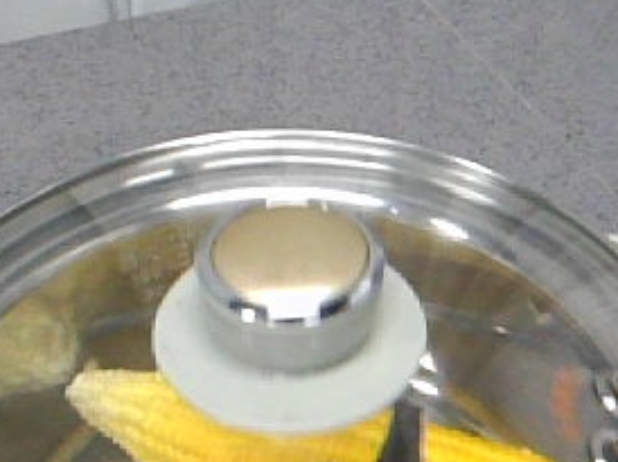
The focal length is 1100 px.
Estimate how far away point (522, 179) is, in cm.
60.0
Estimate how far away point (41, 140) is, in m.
0.599
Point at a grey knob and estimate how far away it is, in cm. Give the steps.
Position in the image: (289, 276)
Edges: (201, 287), (377, 287)
Size in pixels = 377 - 201 = 176 px
Real size ~ 4.1 cm
Depth = focal length * real size / size in pixels = 1100 * 4.1 / 176 = 25.6 cm
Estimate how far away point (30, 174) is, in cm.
57.8
